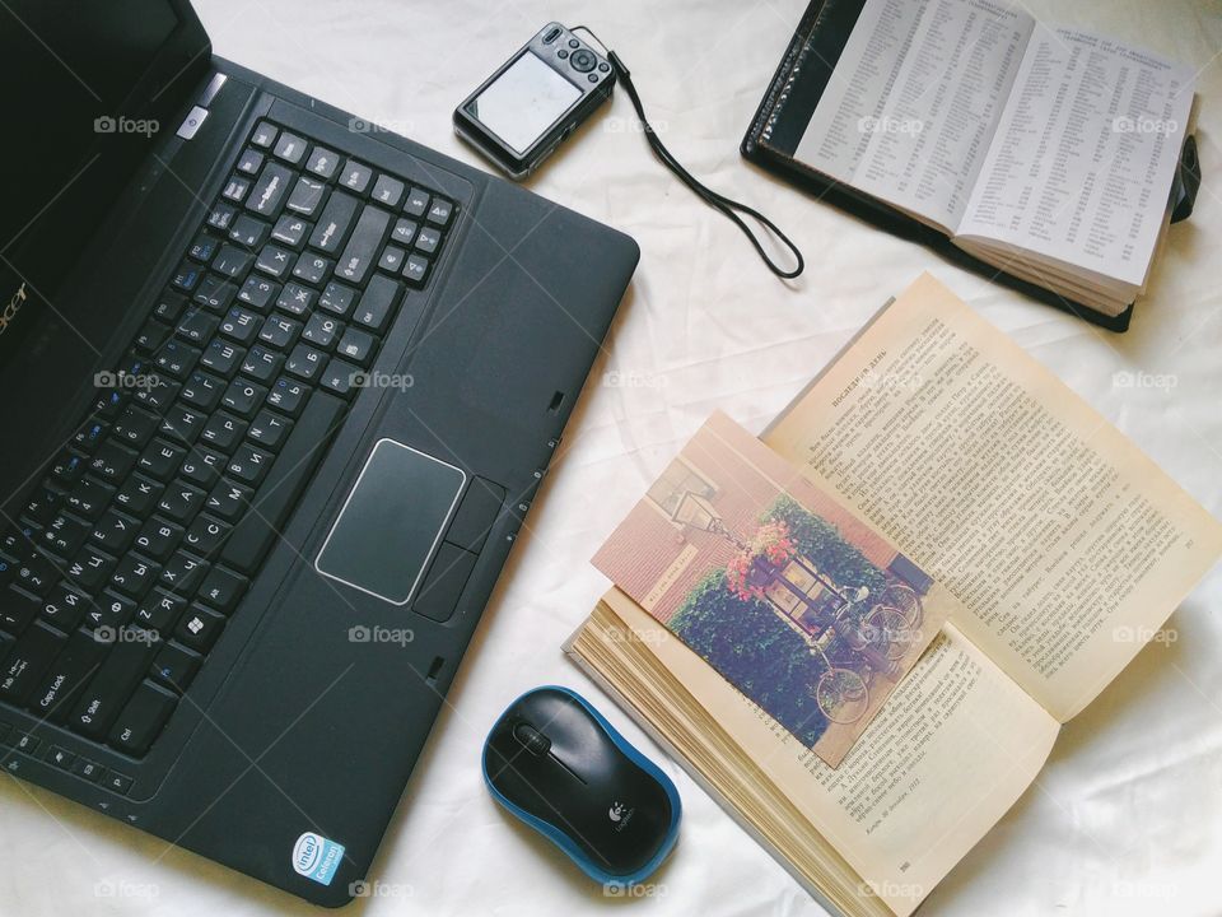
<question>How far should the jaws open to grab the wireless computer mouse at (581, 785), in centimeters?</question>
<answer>5.3 centimeters</answer>
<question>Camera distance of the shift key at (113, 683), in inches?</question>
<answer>22.8 inches</answer>
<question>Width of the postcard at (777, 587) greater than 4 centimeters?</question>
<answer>yes</answer>
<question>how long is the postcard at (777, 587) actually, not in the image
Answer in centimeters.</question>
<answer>13.8 centimeters</answer>
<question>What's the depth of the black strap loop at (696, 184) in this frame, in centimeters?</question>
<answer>70.5 centimeters</answer>
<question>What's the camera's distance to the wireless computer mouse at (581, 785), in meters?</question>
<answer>0.618 meters</answer>
